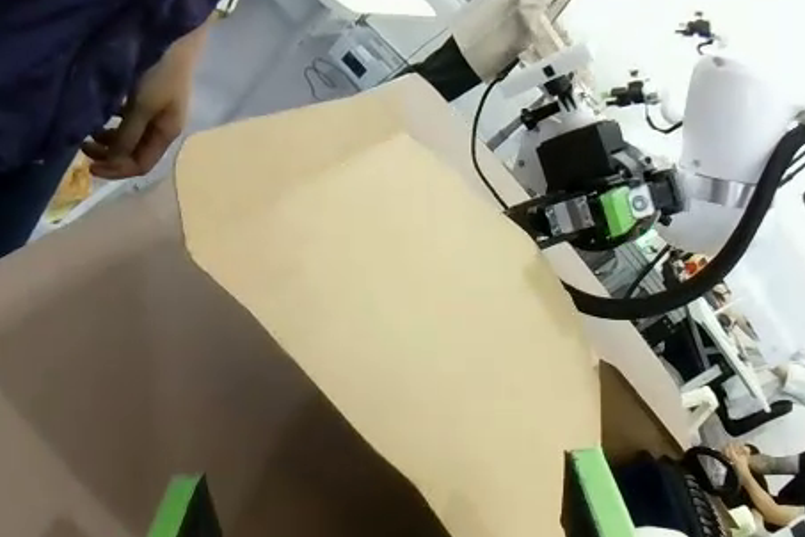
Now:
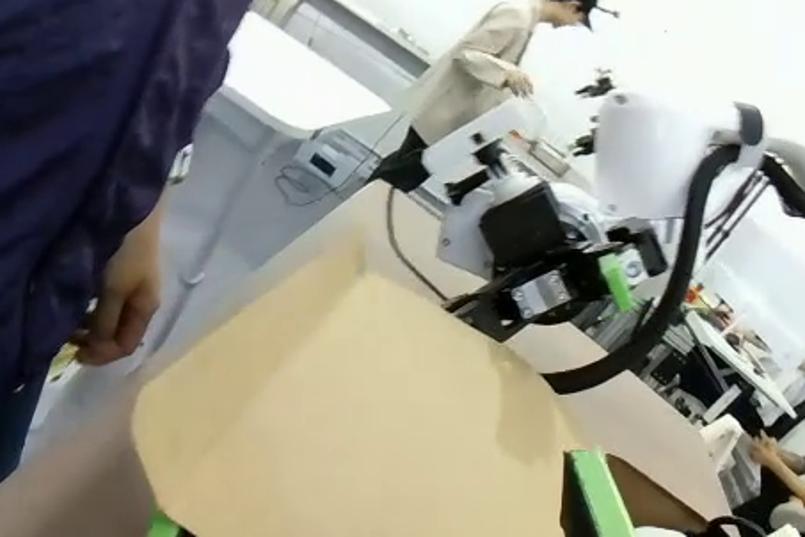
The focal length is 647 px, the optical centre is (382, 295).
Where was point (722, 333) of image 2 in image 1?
[715, 311]
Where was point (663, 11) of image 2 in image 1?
out of view
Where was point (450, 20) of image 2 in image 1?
out of view
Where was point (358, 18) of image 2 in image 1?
out of view
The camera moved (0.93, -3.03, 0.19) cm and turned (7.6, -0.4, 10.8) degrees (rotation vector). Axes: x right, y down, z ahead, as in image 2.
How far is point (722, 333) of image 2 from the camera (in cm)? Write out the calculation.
In image 1: (715, 311)
Lens distortion: too large to triangulate
Estimated depth ≈ 229.7 cm
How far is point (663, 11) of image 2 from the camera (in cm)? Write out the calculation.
In image 1: out of view, so can't triangulate
Estimated depth ≈ 339.8 cm
